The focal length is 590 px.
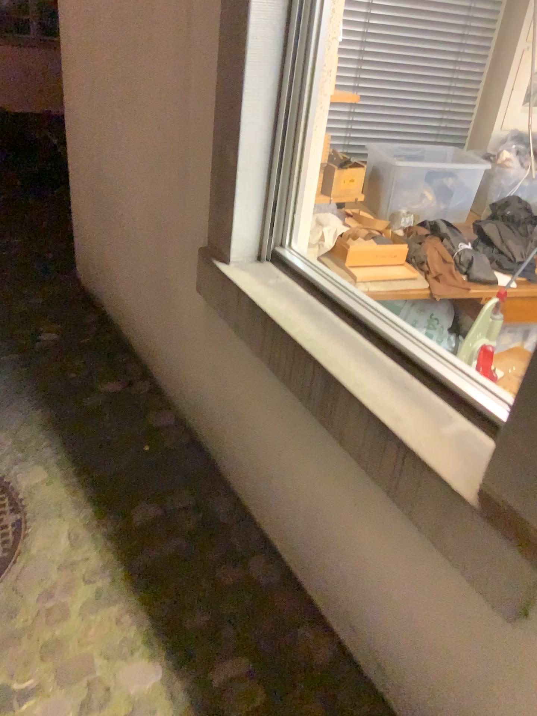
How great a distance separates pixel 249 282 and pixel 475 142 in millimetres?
2377

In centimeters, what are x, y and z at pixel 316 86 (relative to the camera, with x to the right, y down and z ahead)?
(12, -67, 150)

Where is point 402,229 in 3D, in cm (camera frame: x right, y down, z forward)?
(59, -52, 256)

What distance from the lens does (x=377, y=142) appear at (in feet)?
10.6

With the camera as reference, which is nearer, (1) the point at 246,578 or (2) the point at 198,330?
(1) the point at 246,578

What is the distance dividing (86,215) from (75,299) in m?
0.50

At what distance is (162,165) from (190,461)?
97 cm

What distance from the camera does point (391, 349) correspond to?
1.27m

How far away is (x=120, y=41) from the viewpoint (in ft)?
7.11

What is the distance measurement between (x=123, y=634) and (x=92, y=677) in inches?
4.4

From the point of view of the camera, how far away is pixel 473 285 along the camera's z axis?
232 cm

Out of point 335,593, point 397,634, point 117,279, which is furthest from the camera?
point 117,279

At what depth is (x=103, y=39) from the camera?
234 cm

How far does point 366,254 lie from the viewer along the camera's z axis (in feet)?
7.29

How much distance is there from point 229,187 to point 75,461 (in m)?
1.03

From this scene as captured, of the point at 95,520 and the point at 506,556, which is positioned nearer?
the point at 506,556

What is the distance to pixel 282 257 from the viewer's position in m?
1.61

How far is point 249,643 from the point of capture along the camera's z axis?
1376 millimetres

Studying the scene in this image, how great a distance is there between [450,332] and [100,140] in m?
1.77

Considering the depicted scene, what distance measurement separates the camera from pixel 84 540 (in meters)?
1.63

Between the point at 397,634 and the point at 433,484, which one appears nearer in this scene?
the point at 433,484

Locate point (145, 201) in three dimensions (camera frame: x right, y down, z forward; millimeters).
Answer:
(-433, -528, 2102)

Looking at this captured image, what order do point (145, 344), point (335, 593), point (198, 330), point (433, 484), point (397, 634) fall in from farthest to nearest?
1. point (145, 344)
2. point (198, 330)
3. point (335, 593)
4. point (397, 634)
5. point (433, 484)
